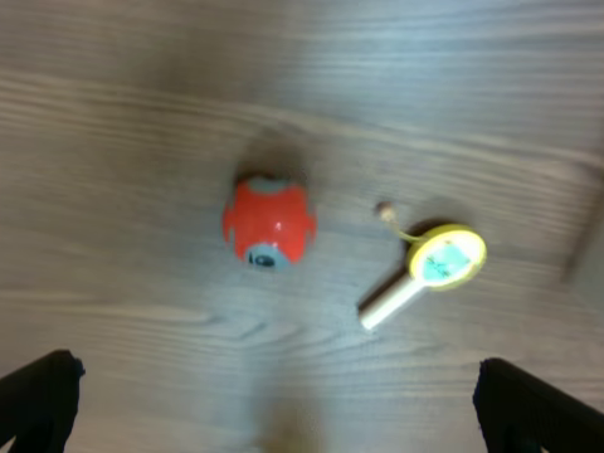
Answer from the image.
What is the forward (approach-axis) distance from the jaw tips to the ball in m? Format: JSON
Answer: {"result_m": 0.136}
